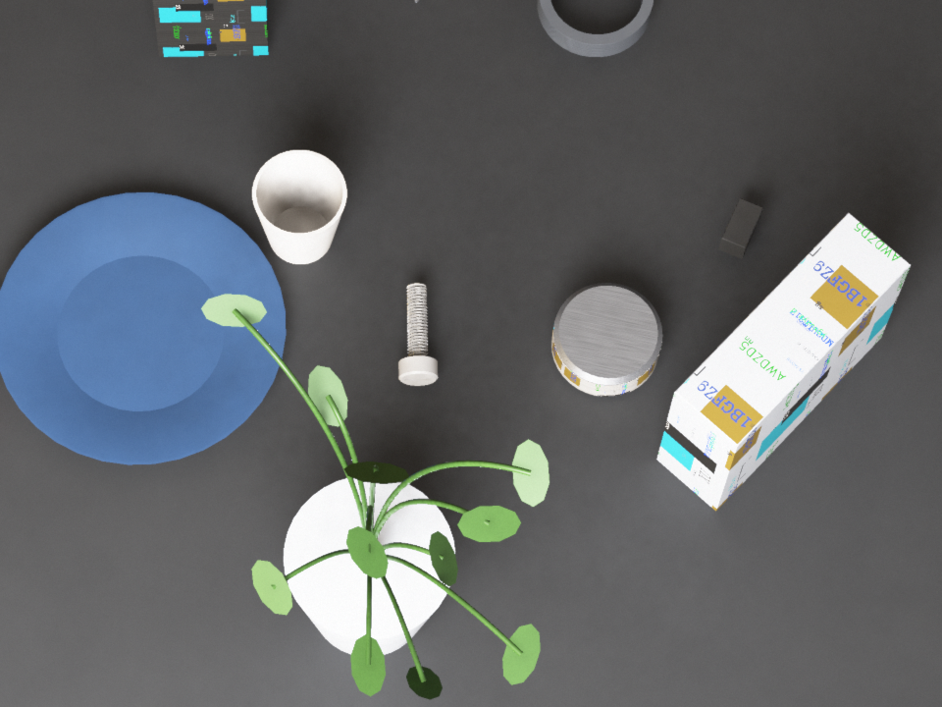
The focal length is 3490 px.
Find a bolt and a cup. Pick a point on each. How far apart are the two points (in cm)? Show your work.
Bolt: pixel (417, 347), depth ≈ 271.3 cm
Cup: pixel (299, 204), depth ≈ 276.7 cm
Gap across the image ≈ 14.7 cm
Depth gap = 276.7 − 271.3 = 5.4 cm
Distance = √(gap across the image² + depth gap²) = √(14.7² + 5.4²) = 15.7 cm
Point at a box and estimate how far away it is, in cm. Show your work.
Position in the image: (781, 361)
Opposite edges: (674, 474), (889, 247)
Size in pixels = √((889 − 674)² + (474 − 247)²) = 313 px
True size ≈ 24.6 cm
Depth = focal length × true size / size in pixels = 3490 × 24.6 / 313 = 274.3 cm
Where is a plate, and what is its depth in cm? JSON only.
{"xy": [137, 329], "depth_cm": 272.8}
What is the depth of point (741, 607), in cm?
267.0
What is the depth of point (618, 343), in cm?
270.5
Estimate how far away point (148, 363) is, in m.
2.718
